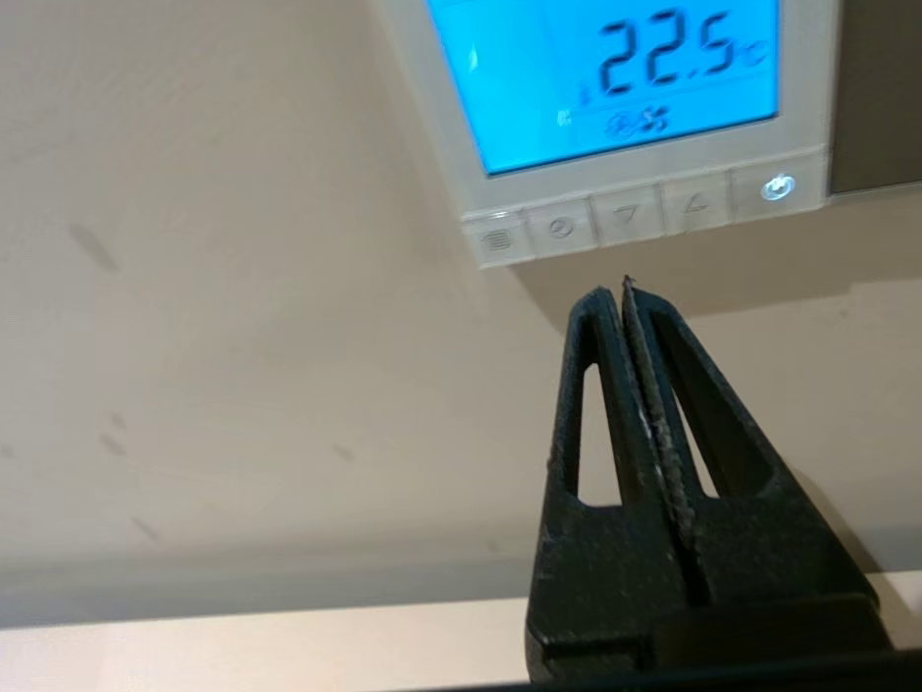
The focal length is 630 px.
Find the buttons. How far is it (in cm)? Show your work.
Location: (628, 214)
Endpoints: (595, 222), (660, 209)
Span in pixels = sqrt((660 - 595)^2 + (222 - 209)^2) = 66 px
Physical span: about 1.5 cm
Depth = focal length * physical span / span in pixels = 630 * 1.5 / 66 = 14.3 cm
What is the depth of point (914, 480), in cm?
24.4
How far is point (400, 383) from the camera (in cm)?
21.8
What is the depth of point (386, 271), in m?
0.183
